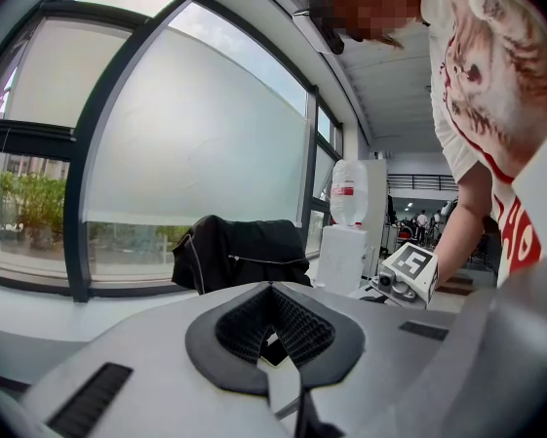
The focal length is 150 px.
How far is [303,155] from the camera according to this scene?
1309mm

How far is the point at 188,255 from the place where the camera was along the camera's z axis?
35.1 centimetres

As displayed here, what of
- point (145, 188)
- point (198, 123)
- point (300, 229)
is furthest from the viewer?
point (300, 229)

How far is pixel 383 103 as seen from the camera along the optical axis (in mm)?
1315

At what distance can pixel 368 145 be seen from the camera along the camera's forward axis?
6.812 ft

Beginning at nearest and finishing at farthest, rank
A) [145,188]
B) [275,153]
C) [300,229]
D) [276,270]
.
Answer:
[276,270] → [145,188] → [275,153] → [300,229]

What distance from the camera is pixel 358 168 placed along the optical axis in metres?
0.81

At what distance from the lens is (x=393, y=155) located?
374.7 centimetres

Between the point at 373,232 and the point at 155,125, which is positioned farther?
the point at 373,232

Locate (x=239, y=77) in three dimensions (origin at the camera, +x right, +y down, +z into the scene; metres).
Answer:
(-0.249, -1.064, 0.799)

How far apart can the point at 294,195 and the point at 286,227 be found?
0.82 meters

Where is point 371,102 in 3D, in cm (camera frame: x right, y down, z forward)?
(129.6, -148.8, 137.2)

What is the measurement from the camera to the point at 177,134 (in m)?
0.65

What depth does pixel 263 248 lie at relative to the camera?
481 mm

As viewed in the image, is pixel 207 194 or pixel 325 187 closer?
pixel 207 194

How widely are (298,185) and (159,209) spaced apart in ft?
3.69

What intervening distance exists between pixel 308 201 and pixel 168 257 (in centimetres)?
116.3

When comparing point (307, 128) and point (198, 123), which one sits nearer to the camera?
point (198, 123)

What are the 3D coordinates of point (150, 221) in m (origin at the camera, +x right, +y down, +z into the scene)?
(-0.647, 0.024, 0.629)

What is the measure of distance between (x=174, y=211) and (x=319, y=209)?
4.276ft

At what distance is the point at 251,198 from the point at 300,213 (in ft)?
1.72

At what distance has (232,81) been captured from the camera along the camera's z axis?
30.52 inches

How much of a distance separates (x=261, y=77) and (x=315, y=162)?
88.4 cm
